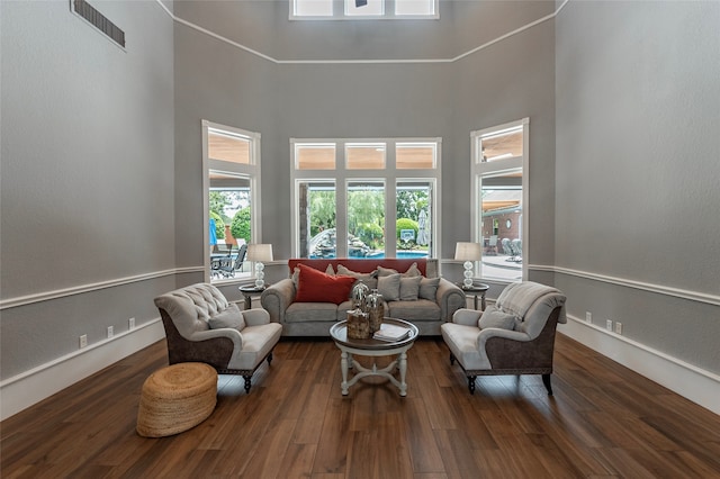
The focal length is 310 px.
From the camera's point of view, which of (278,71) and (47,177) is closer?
(47,177)

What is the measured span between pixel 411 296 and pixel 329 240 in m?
2.18

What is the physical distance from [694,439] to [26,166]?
5.43m

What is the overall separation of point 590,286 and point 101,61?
20.4ft

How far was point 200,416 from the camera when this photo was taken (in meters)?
2.29

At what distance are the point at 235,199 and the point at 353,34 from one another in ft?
12.1

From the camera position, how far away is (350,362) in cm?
321

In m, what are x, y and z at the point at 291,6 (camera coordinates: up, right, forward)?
(4.24, -1.24, 5.64)

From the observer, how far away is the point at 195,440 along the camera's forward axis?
2121mm

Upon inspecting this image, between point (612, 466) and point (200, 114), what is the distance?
5.99 metres

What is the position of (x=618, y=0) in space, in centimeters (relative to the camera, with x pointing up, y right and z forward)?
(263, 284, 342)

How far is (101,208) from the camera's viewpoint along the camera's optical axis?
131 inches

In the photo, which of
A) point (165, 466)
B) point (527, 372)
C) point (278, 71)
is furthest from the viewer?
point (278, 71)

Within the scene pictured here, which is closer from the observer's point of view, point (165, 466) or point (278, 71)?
point (165, 466)

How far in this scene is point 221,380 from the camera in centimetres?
301

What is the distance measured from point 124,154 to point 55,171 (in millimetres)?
923

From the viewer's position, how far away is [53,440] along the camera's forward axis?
214 cm

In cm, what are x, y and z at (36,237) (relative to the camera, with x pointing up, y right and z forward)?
(1, -276, 265)

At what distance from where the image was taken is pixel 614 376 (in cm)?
304

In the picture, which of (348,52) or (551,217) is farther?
(348,52)

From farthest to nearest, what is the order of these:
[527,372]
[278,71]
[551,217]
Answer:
[278,71] → [551,217] → [527,372]

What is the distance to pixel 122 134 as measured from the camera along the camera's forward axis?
3617mm

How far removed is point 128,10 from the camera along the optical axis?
3729 millimetres
